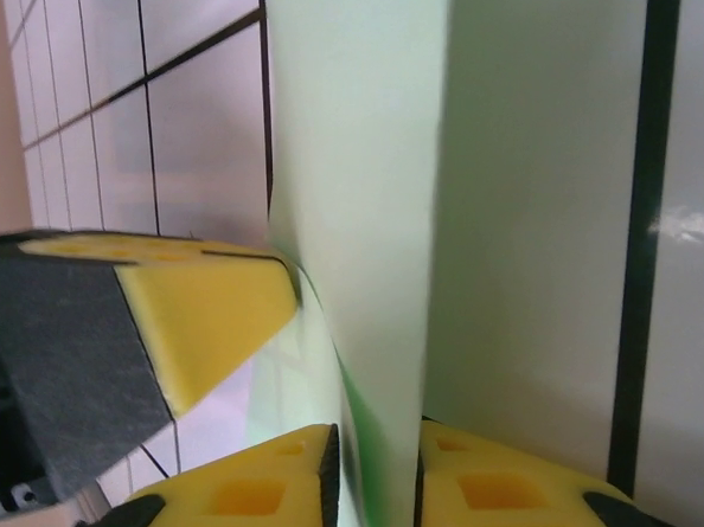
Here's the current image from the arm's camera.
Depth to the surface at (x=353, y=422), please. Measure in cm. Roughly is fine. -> ~10 cm
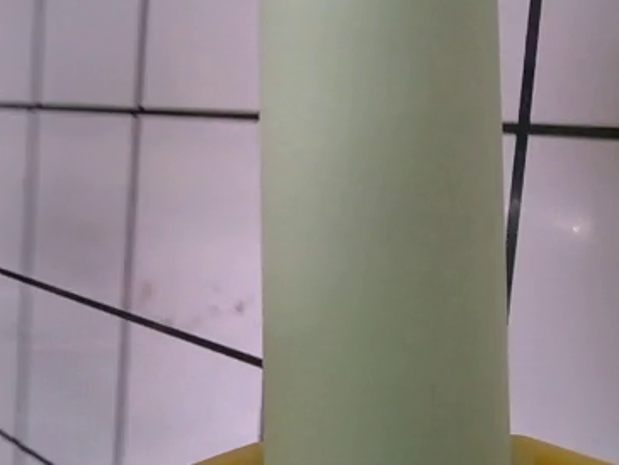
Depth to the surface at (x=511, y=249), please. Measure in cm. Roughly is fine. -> ~20 cm
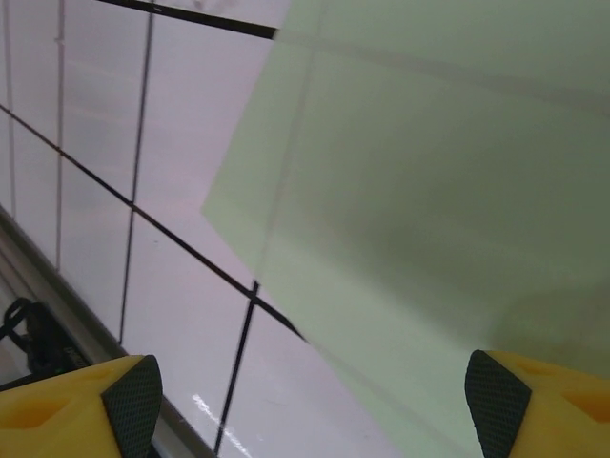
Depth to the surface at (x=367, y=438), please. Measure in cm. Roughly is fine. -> ~13 cm
